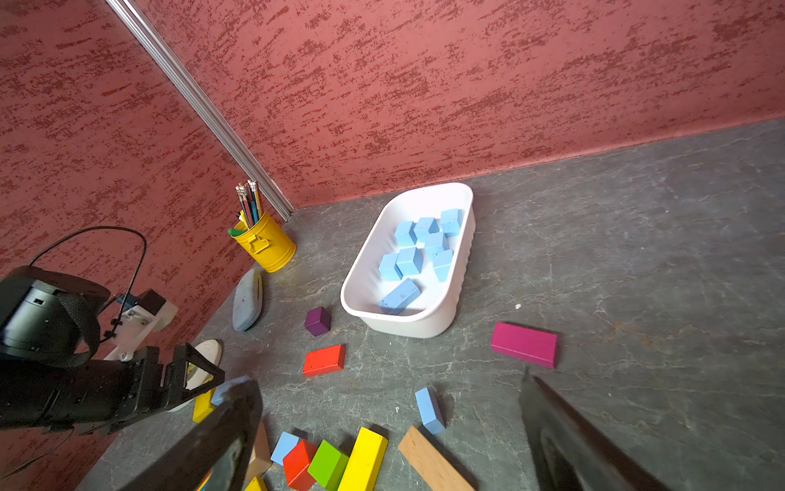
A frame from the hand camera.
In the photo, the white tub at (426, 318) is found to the right of the gripper.
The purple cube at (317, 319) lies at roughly 44 cm from the camera.
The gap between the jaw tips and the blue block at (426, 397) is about 21 cm.
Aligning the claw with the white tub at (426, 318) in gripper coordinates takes 4 cm to the right and 13 cm down.
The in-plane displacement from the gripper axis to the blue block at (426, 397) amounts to 4 cm to the right and 17 cm down.
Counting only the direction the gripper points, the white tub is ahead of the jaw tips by 18 cm.
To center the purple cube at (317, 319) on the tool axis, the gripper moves 11 cm to the left and 21 cm down.
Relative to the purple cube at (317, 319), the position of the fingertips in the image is lower.
